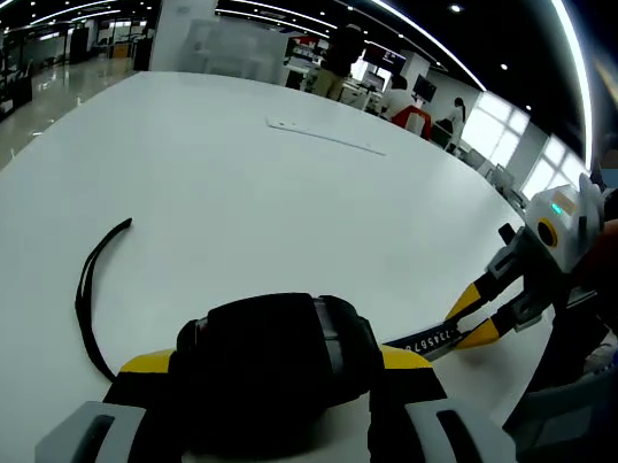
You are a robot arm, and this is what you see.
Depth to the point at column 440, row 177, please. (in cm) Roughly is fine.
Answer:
Approx. 55 centimetres.
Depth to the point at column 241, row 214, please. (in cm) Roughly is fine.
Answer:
Approx. 22 centimetres.
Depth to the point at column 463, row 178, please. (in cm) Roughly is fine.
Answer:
Approx. 67 centimetres.
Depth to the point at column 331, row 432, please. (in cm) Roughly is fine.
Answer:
Approx. 11 centimetres.
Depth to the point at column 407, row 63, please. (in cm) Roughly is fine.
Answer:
Approx. 477 centimetres.
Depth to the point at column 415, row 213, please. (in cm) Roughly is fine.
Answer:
Approx. 34 centimetres.
